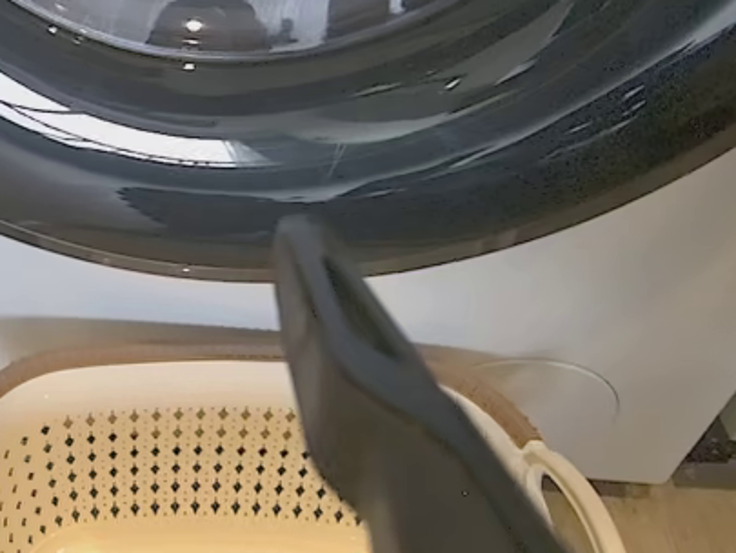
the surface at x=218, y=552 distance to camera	56.7 cm
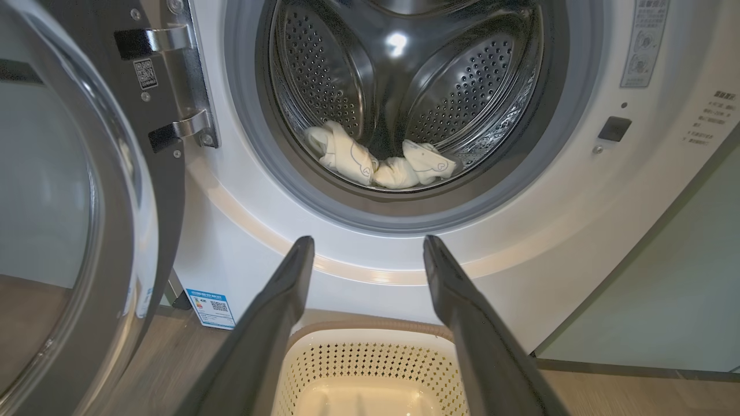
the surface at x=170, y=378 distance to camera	49.5 cm
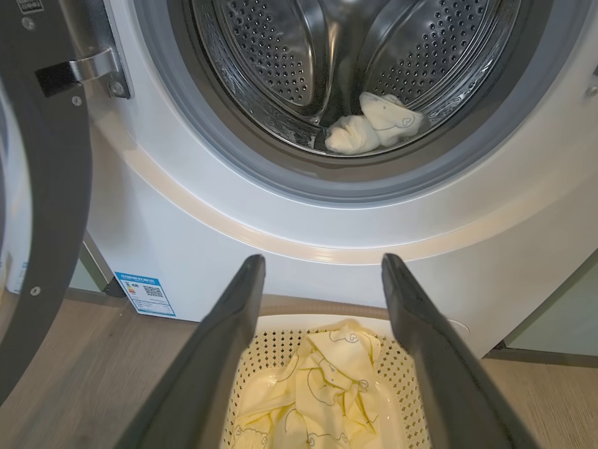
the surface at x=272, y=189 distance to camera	32.8 cm
